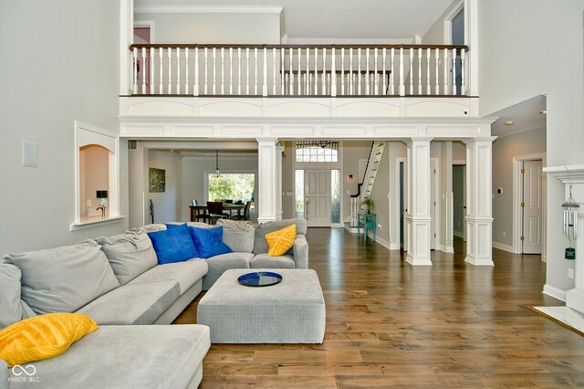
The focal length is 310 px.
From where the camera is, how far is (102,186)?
5191mm

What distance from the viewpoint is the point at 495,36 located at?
473cm

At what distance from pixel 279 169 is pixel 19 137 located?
4.67m

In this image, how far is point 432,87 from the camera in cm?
658

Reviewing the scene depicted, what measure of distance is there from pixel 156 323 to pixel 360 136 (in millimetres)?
4085

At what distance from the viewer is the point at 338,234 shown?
9102mm

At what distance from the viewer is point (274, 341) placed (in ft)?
8.36

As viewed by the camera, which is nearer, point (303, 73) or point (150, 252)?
point (150, 252)

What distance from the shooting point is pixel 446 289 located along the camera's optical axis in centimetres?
399

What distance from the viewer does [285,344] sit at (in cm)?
256

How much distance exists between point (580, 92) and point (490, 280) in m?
2.57

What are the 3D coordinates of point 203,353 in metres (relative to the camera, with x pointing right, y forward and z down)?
(-0.54, 1.86, 0.96)

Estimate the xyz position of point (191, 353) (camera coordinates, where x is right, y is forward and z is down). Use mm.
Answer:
(-560, 1713, 884)

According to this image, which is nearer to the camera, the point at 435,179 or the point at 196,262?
the point at 196,262

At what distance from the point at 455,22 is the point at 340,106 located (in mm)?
3631

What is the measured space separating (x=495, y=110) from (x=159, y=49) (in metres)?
5.50

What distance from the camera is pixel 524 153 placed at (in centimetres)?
616

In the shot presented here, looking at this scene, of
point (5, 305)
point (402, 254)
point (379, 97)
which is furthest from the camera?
point (402, 254)

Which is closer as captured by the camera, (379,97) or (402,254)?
(379,97)

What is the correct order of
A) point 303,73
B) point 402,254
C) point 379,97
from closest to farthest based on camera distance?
point 379,97
point 402,254
point 303,73

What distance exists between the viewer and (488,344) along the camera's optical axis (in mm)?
2568

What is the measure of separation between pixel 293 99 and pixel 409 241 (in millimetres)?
3287

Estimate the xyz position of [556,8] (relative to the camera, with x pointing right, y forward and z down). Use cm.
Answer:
(312, 364, -219)
